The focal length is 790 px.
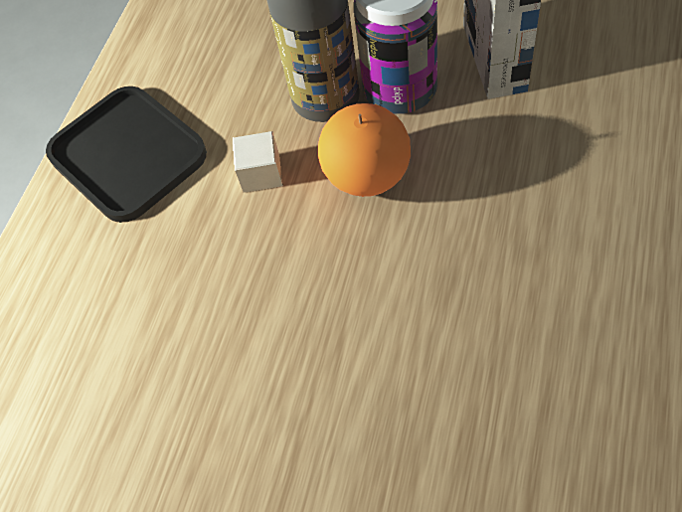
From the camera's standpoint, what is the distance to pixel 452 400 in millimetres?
595

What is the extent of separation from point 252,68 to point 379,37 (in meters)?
0.18

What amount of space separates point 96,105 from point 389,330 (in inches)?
14.57

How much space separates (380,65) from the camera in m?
0.68

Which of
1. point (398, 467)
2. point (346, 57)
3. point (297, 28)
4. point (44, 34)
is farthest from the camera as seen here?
point (44, 34)

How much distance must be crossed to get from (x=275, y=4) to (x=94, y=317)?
0.30m

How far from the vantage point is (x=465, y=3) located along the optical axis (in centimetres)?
75.1

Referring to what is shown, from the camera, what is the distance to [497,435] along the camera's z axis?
22.77 inches

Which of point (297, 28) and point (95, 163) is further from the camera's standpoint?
point (95, 163)

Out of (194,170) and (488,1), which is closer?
(488,1)

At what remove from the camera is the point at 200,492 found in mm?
582

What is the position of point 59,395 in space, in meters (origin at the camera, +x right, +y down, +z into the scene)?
(-0.224, 0.111, 0.633)

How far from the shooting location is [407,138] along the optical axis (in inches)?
25.91

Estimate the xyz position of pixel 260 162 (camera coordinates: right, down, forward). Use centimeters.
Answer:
(-6.9, -8.1, 68.1)

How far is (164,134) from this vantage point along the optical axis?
0.75 m

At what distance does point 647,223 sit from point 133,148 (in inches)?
18.40

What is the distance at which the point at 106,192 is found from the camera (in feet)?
2.38
